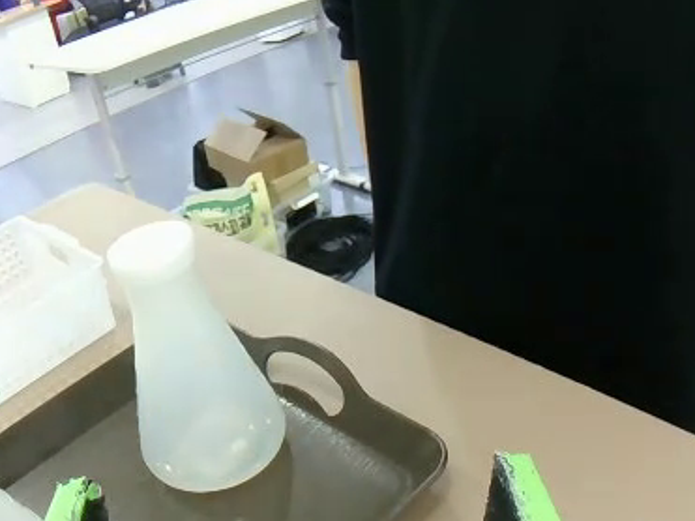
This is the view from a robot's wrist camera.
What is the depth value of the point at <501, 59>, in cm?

43.8 centimeters.

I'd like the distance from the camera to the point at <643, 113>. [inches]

15.9 inches.

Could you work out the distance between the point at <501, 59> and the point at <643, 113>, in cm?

10.1 centimeters.

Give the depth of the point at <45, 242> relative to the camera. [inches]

25.8 inches.

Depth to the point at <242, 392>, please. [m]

0.416 meters.

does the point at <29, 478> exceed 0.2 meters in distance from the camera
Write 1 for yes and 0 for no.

1

